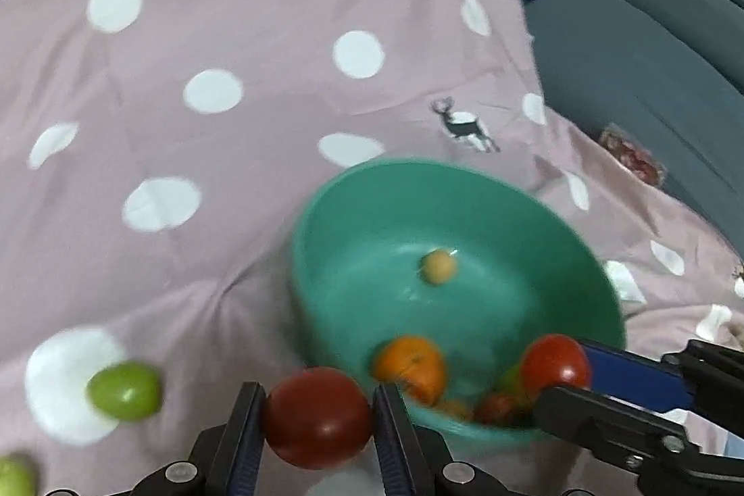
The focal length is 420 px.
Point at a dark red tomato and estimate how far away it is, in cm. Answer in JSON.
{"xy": [318, 417], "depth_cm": 10.3}
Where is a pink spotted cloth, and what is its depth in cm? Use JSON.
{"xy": [123, 134], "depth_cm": 38.1}
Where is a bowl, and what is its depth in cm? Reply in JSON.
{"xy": [525, 280], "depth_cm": 29.1}
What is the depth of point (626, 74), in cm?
49.8
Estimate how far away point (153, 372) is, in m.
0.210
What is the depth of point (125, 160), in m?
0.359
